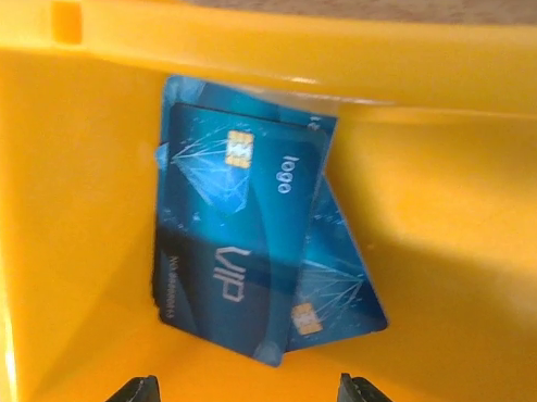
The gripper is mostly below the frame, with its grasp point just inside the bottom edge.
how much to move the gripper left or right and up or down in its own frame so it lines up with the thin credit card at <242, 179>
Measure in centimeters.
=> left 0.2 cm; up 3.2 cm
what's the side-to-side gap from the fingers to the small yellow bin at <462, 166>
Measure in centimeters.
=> right 6.1 cm
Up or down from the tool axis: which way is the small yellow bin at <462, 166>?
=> up
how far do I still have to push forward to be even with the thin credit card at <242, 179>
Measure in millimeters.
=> 62 mm
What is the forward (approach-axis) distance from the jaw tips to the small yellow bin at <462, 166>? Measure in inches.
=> 2.0 in
